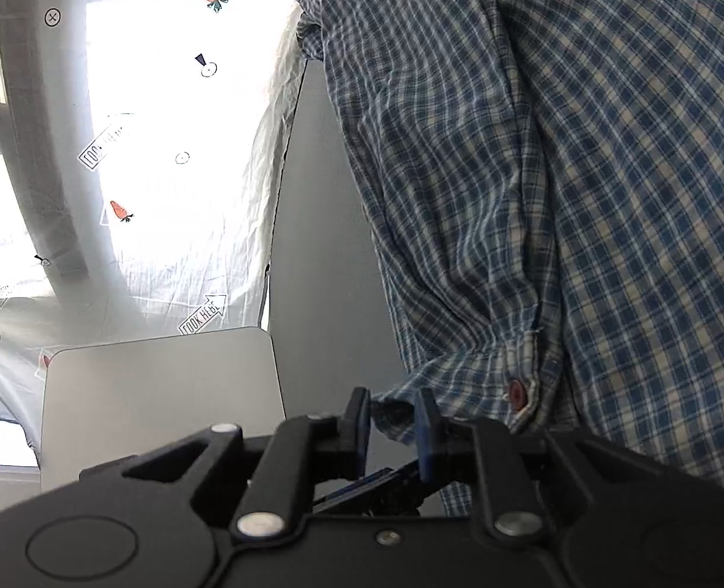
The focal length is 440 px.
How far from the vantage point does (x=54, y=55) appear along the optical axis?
0.475 meters

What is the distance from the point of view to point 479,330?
226 millimetres

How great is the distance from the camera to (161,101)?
627 mm

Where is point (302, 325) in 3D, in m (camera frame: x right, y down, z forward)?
(-0.089, 0.047, 0.652)

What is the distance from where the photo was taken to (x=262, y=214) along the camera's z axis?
0.903 metres

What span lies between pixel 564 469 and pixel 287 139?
2.452 feet

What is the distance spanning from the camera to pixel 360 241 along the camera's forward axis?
0.398 meters

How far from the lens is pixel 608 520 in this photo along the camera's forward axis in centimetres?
5.0

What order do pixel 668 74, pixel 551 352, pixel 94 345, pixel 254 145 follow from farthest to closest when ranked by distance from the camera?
pixel 94 345 → pixel 254 145 → pixel 551 352 → pixel 668 74

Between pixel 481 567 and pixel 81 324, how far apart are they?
116.8 centimetres

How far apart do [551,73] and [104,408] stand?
1016mm

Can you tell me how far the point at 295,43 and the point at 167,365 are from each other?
73.3 cm

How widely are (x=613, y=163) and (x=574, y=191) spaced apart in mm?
23

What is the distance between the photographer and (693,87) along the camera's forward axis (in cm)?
10.6

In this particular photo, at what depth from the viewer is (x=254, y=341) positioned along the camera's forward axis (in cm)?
100.6

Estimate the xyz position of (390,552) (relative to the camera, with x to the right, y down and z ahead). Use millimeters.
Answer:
(3, 34, 51)

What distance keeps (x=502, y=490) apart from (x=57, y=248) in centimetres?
103.5

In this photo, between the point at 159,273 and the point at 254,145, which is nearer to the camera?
the point at 254,145

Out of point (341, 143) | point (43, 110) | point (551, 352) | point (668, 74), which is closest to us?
point (668, 74)

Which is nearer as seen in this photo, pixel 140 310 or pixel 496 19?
pixel 496 19

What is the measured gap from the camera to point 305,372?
63.4 centimetres

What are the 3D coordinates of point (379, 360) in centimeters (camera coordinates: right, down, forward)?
(1.4, 5.6, 36.6)

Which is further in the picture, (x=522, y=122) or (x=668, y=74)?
(x=522, y=122)
